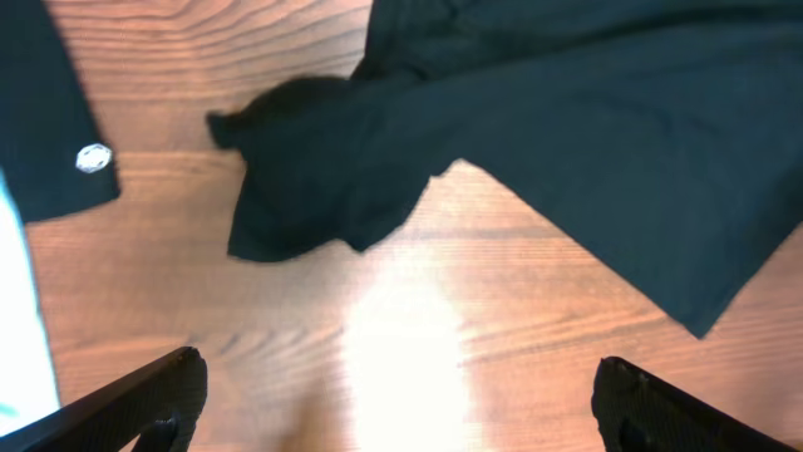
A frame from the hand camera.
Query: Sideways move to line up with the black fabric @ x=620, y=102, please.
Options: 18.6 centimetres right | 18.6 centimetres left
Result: 18.6 centimetres right
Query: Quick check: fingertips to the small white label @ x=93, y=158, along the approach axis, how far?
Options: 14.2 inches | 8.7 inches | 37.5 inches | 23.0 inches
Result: 8.7 inches
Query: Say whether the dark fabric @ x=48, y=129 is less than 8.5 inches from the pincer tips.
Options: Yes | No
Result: No
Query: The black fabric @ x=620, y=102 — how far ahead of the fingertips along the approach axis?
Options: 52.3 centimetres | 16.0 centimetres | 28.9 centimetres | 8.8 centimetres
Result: 28.9 centimetres
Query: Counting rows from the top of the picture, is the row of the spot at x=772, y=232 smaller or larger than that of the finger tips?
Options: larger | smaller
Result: smaller
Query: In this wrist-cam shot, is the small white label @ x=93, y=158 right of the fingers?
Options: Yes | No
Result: No
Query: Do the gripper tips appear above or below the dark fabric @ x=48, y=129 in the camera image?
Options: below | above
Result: below
